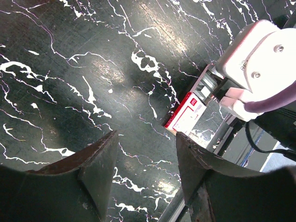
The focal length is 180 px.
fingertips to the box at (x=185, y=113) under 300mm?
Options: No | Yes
Yes
